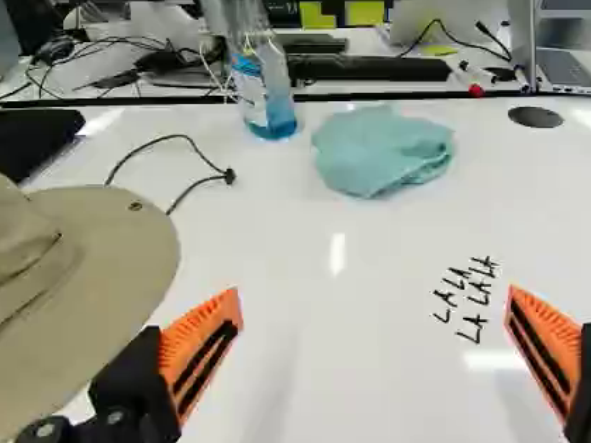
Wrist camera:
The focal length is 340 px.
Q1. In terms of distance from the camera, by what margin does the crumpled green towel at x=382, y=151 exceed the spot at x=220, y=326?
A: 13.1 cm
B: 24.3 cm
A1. B: 24.3 cm

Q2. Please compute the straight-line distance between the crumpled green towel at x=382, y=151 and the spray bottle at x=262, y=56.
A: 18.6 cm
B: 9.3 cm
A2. A: 18.6 cm

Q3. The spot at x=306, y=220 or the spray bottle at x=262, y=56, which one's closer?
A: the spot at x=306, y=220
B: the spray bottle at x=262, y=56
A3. A: the spot at x=306, y=220

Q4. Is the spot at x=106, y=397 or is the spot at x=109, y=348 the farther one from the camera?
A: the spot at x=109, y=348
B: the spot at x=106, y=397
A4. A: the spot at x=109, y=348

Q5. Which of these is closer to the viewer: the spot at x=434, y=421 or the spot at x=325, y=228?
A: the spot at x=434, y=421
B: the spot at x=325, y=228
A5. A: the spot at x=434, y=421

